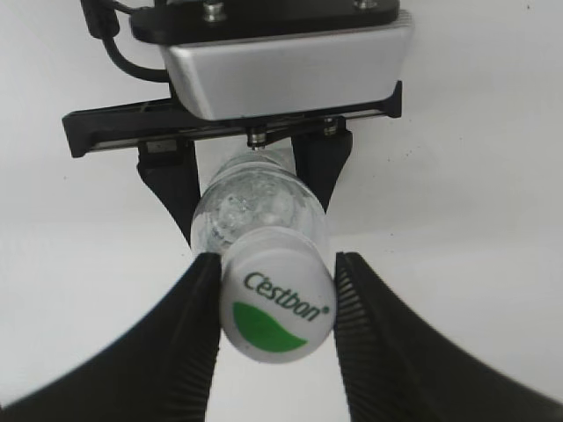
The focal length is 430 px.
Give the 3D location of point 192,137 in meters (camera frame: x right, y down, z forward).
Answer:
(-0.046, -0.028, 0.216)

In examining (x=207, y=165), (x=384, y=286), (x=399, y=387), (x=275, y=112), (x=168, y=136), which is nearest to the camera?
(x=399, y=387)

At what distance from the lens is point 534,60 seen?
0.924ft

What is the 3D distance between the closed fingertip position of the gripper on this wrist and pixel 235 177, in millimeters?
67

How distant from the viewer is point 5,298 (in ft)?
0.968

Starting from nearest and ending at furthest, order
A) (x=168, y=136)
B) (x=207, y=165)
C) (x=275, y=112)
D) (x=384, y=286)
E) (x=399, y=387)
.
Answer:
(x=399, y=387)
(x=384, y=286)
(x=275, y=112)
(x=168, y=136)
(x=207, y=165)

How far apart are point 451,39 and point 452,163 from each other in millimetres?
80

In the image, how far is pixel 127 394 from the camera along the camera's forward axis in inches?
2.42

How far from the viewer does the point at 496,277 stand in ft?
1.004

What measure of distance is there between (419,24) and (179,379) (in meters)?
0.266

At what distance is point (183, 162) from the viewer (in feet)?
0.675

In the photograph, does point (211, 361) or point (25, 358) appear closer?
point (211, 361)

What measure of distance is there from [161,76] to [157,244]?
141mm

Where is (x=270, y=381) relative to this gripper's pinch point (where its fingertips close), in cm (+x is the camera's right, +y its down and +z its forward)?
(-0.8, 10.9, 19.1)

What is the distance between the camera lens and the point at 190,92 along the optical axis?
0.420ft

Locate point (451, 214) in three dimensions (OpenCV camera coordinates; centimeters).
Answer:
(11.5, 1.3, 29.7)

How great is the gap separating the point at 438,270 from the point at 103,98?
0.827ft

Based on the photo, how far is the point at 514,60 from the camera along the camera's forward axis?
28.1cm

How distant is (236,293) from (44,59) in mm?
238

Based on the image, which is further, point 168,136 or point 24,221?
point 24,221

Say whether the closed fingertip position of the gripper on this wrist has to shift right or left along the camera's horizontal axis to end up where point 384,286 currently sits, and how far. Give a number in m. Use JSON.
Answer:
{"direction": "right", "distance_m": 0.024}

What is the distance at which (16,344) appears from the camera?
0.300 metres

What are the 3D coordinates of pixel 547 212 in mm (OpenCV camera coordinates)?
(181, 12, 299)

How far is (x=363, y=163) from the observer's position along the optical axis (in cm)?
29.0

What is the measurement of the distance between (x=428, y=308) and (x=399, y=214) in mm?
72

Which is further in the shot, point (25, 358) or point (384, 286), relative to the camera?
point (25, 358)

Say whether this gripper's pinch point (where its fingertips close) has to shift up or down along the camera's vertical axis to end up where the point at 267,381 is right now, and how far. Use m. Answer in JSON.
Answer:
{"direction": "down", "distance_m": 0.109}
